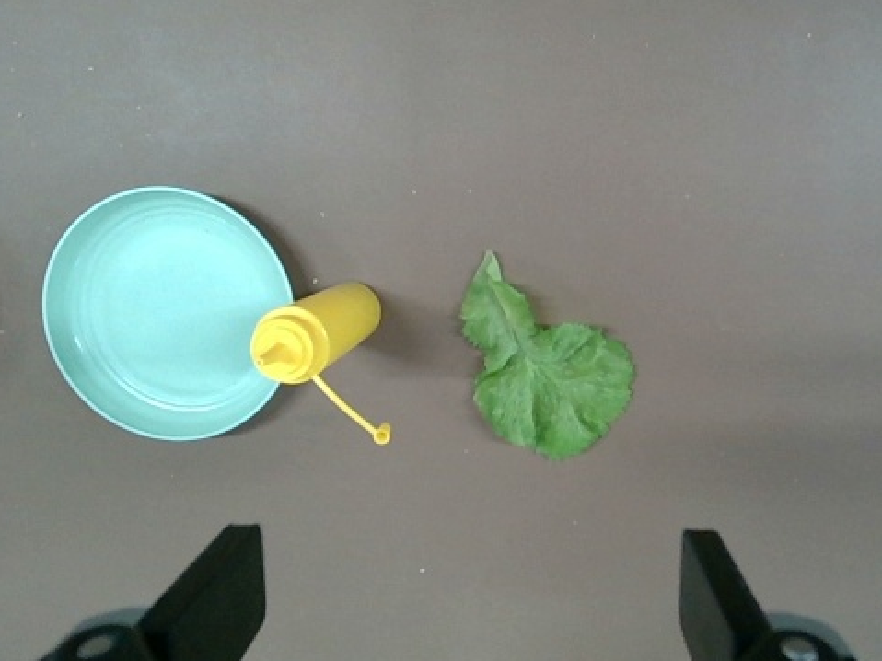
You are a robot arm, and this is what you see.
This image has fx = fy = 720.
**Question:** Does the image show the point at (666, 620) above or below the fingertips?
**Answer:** The point at (666, 620) appears below the fingertips in the image.

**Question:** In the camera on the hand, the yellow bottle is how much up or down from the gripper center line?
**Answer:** That's 0.1 centimetres up, gripper frame.

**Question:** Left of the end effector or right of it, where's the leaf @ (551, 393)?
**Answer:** My answer: right.

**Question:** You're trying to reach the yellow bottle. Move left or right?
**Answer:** Left.

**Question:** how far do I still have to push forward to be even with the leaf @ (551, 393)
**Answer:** The leaf @ (551, 393) is 38.9 centimetres ahead.

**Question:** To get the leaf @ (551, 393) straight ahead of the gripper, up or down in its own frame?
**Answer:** You'd move down.

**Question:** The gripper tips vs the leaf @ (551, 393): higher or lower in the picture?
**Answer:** The gripper tips are lower in the picture.

